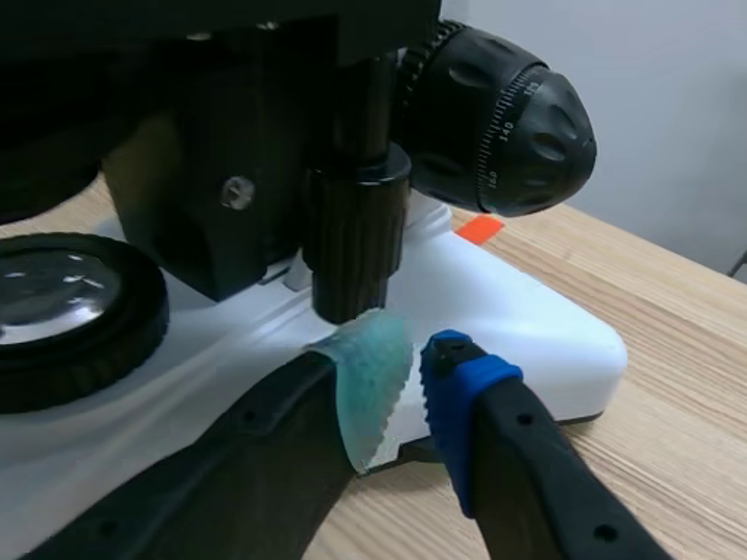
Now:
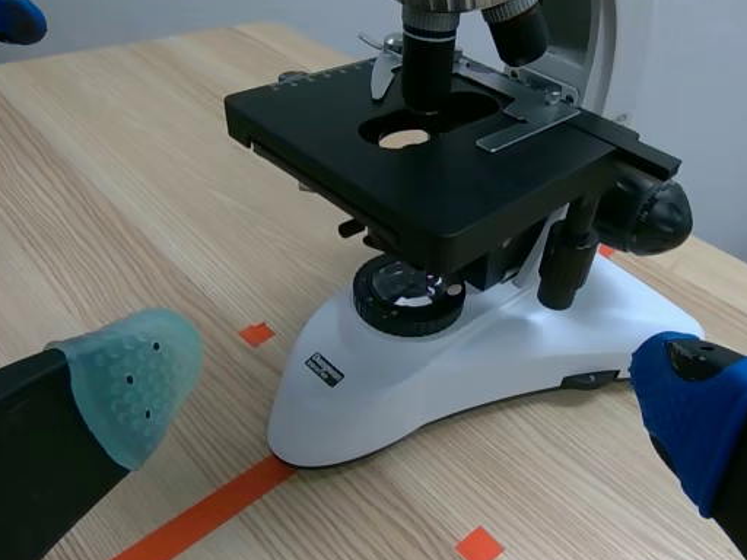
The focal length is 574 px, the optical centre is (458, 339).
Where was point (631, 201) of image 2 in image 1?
[481, 108]
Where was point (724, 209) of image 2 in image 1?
[610, 208]
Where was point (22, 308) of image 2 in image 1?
out of view
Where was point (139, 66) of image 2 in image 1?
out of view
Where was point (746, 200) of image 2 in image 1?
[631, 197]
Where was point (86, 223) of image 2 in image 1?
out of view
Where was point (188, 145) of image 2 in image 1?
out of view
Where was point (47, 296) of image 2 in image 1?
out of view
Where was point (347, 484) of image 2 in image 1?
out of view
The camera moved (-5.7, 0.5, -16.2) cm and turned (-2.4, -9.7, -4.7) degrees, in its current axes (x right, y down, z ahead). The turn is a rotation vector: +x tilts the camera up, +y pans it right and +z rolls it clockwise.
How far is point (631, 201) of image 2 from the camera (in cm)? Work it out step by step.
Same point in image 1: (481, 108)
Lens distortion: small
With the camera's turn undone = (481, 108) rotated by (2.4, 9.7, 4.7) degrees = (602, 80)
Parallax in y = 80 - 201 = -121 px
Pixels from centre = 80 - 339 = -259 px
Depth = (focal length * move down - pixels from centre * move ahead) / parallax = (574 * 0.5 - (-259) * (-16.2)) / (-121) = (287 - 4195.8) / (-121) = -3908.8 / (-121) = 32.3 cm
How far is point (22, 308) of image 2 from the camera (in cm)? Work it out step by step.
Same point in image 1: out of view, so can't triangulate
Estimated depth ≈ 39.3 cm
